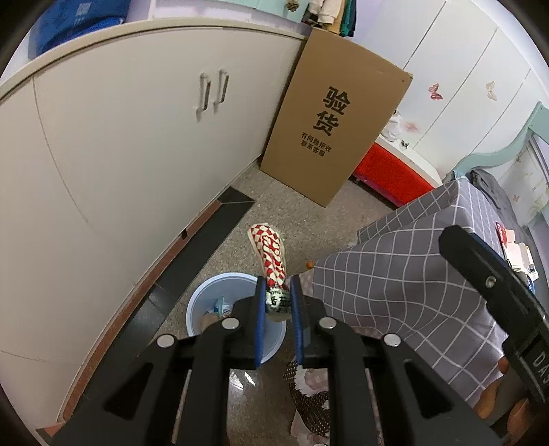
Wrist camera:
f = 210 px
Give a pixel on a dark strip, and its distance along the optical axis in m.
x=209, y=240, 0.853 m
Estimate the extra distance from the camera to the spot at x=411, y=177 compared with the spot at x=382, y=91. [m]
roughly 0.509 m
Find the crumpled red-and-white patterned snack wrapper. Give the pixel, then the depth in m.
x=273, y=260, 0.126 m
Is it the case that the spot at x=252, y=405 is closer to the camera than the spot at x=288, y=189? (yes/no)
yes
